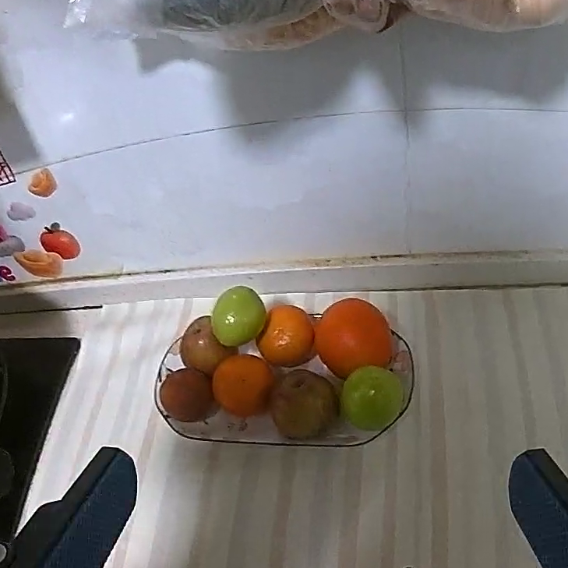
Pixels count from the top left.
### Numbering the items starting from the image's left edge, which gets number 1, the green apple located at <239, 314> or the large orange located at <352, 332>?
the green apple

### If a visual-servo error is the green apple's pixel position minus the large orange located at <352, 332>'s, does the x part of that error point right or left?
left

